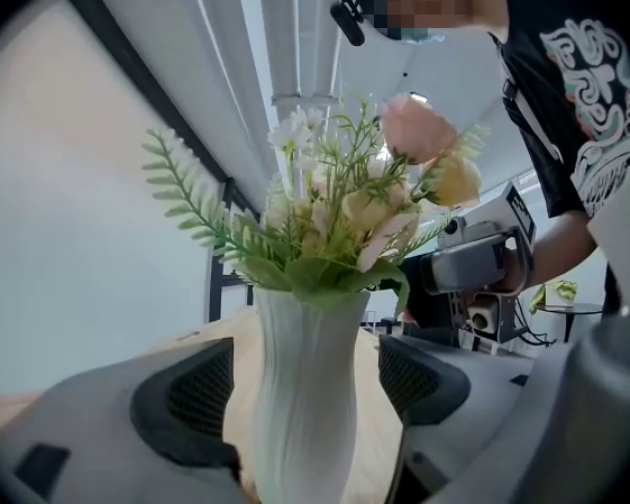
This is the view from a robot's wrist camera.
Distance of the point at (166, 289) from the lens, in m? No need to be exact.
0.77
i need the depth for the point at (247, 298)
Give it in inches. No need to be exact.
81
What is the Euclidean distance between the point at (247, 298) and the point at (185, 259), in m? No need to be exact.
1.24
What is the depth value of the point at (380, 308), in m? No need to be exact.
3.11
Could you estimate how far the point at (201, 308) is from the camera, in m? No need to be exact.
1.11
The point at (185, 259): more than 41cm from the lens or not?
yes
